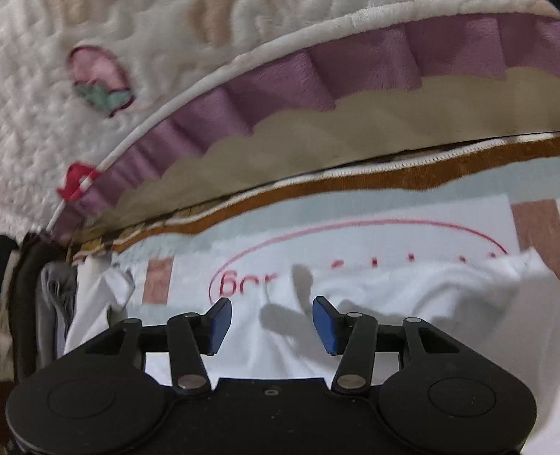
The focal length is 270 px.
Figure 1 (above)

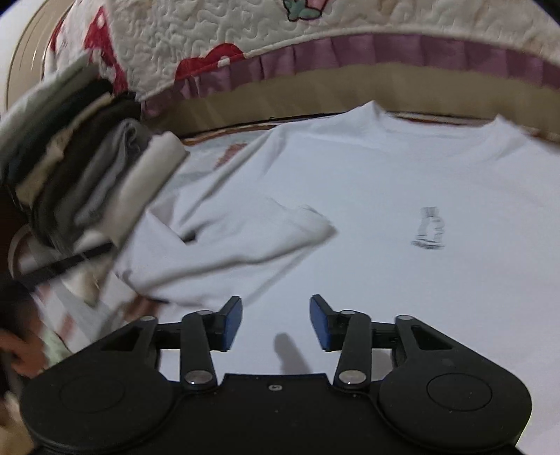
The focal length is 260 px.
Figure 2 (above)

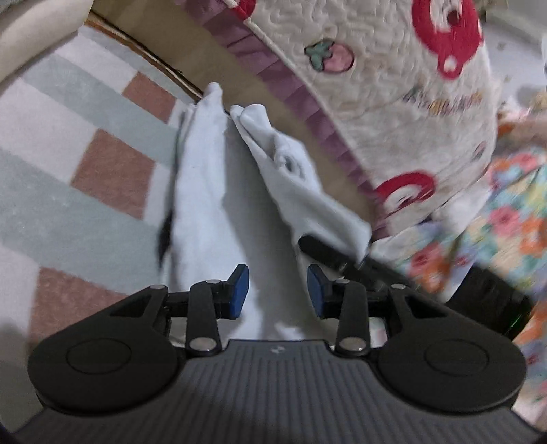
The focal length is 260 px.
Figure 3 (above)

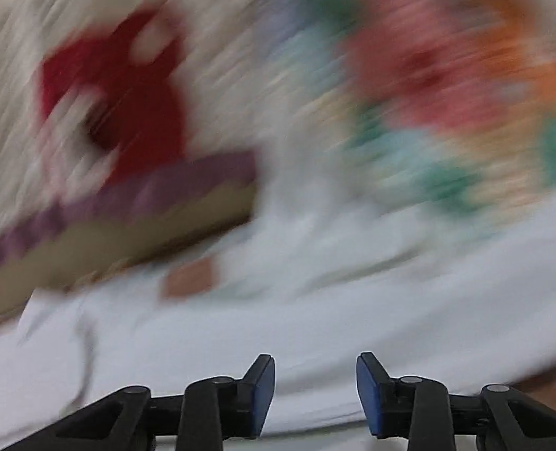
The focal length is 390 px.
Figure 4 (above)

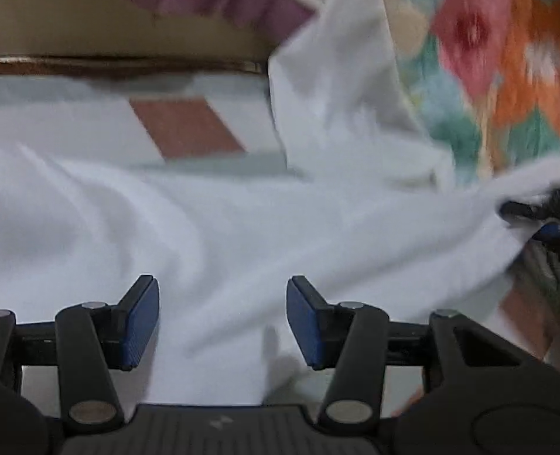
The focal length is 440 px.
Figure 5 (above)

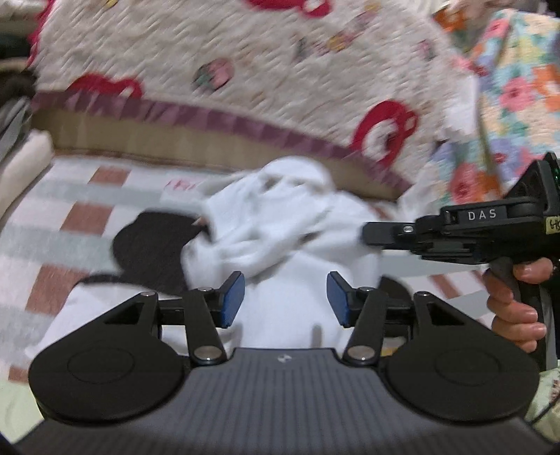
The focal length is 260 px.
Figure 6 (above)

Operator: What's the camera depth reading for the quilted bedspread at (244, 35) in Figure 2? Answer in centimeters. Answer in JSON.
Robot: {"estimate_cm": 30.0}
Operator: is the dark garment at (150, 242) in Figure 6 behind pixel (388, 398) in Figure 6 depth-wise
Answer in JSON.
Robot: {"estimate": true}
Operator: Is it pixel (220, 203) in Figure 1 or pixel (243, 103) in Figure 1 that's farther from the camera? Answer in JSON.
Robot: {"estimate": "pixel (220, 203) in Figure 1"}
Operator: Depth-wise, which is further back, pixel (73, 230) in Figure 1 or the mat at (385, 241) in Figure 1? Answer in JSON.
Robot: {"estimate": "pixel (73, 230) in Figure 1"}
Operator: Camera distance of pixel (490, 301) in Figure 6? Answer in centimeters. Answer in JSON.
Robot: {"estimate_cm": 15.1}
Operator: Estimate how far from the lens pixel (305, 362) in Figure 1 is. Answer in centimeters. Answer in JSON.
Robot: {"estimate_cm": 19.3}
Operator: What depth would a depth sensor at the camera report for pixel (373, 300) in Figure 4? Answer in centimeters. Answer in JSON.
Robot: {"estimate_cm": 30.0}
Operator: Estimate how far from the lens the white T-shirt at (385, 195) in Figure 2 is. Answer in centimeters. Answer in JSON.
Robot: {"estimate_cm": 24.9}
